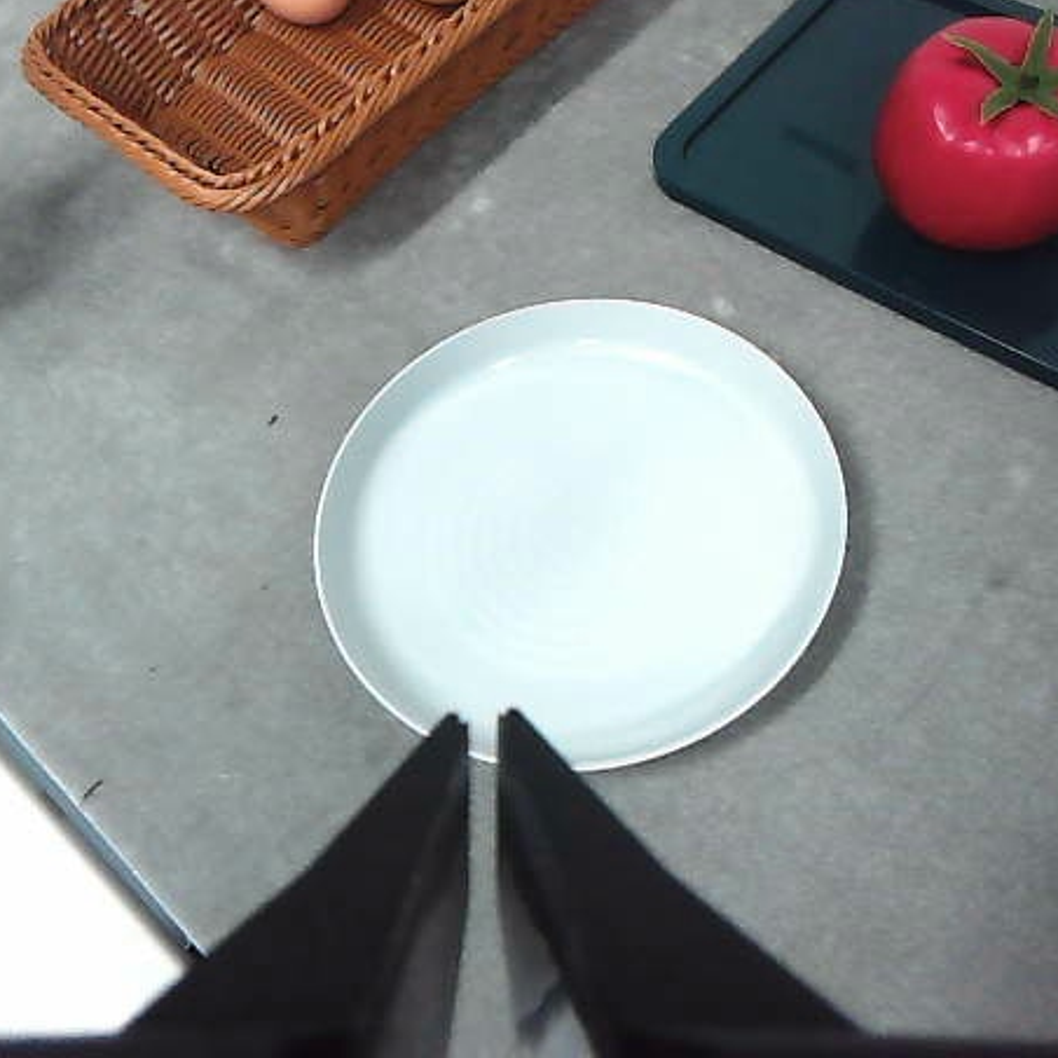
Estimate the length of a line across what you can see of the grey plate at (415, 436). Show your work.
True span ≈ 18.5 cm
Opposite edges: (328, 470), (834, 588)
Span in pixels = √((834 - 328)² + (588 - 470)²) = 520 px
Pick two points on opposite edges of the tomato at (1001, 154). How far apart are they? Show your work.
True span ≈ 7.9 cm
Opposite edges: (1001, 17), (1001, 249)
Span in pixels = 249 - 17 = 232 px
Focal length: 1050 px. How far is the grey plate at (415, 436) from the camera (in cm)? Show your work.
Distance = focal length · true span / span in pixels = 1050 · 18.5 / 520 = 37.4 cm
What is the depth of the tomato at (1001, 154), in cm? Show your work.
Distance = focal length · true span / span in pixels = 1050 · 7.9 / 232 = 35.8 cm
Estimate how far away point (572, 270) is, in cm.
44.5
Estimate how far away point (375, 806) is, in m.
0.10
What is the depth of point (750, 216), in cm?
42.8
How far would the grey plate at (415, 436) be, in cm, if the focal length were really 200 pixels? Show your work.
Distance = focal length · true span / span in pixels = 200 · 18.5 / 520 = 7.1 cm
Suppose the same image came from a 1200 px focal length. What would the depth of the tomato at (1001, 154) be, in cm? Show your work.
Distance = focal length · true span / span in pixels = 1200 · 7.9 / 232 = 40.9 cm
